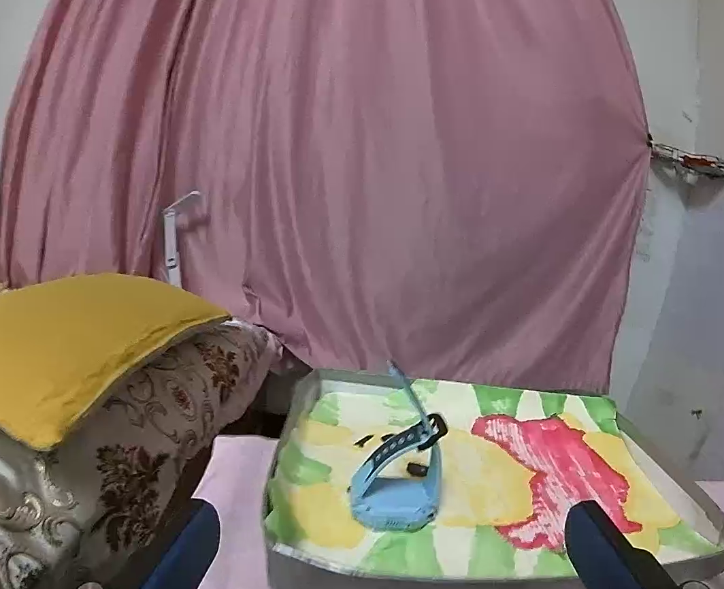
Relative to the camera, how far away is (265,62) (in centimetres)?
117.5

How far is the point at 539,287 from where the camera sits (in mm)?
1297

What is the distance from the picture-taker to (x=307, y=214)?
1.29 m

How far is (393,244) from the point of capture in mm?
1287

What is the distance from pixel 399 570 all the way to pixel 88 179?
1.58 m

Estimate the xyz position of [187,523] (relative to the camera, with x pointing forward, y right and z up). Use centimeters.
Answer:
(8.5, -4.4, -5.3)

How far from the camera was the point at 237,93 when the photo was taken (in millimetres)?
1221

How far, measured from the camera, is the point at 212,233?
1342 mm

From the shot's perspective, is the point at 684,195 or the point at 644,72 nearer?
the point at 644,72

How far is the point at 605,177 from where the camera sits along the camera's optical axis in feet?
3.97

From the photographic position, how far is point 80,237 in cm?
130.2

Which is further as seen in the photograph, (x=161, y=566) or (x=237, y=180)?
(x=237, y=180)

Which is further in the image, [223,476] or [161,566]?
[223,476]

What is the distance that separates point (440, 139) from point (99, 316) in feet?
3.39

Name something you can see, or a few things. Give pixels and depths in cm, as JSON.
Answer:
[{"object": "pink curtain", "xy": [332, 150], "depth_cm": 124.2}, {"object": "shallow grey tray", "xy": [291, 575], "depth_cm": 16.8}, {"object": "mustard-yellow cushion", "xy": [53, 347], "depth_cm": 40.0}]

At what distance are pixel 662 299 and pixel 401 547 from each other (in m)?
1.58

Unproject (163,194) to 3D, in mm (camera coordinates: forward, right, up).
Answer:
(1265, -654, 360)

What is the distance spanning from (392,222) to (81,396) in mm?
1040
